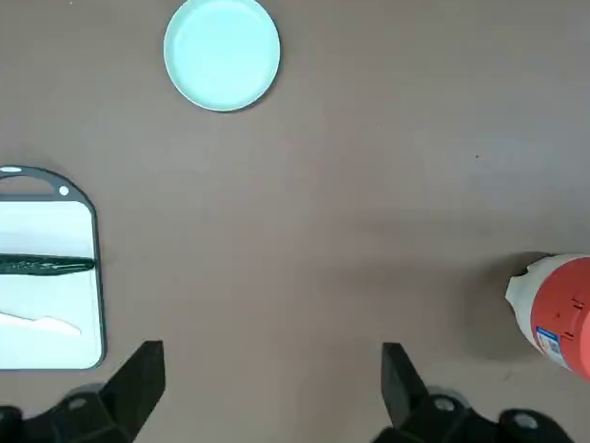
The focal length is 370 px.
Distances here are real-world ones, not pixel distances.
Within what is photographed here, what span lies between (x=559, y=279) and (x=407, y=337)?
252mm

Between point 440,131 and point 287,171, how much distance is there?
0.857 ft

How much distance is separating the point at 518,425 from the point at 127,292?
0.669 metres

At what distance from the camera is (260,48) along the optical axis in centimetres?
59.8

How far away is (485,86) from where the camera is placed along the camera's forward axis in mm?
605

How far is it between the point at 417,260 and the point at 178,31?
54.9cm

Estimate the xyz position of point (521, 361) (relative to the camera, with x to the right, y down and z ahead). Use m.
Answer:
(0.408, 0.252, 0.653)

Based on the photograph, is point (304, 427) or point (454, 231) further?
point (304, 427)

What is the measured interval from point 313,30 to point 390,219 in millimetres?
334

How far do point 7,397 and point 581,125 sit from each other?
1123 millimetres

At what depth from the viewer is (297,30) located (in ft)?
1.969

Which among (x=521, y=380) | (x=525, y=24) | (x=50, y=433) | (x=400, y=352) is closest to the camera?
(x=50, y=433)

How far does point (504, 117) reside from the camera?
24.01 inches

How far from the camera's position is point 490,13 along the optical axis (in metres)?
0.593

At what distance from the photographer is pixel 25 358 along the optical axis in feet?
2.173

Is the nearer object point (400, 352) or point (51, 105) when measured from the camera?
point (400, 352)

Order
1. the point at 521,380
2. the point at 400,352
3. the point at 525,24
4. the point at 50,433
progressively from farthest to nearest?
1. the point at 521,380
2. the point at 525,24
3. the point at 400,352
4. the point at 50,433

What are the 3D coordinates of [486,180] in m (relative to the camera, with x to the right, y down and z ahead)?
(0.324, -0.069, 0.621)

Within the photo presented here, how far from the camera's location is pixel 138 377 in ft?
0.385

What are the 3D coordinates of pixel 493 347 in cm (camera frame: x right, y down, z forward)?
(35.5, 22.5, 65.1)

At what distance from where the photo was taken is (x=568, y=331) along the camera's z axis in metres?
0.481

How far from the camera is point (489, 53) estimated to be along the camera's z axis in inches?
23.61

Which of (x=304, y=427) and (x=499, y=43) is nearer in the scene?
(x=499, y=43)
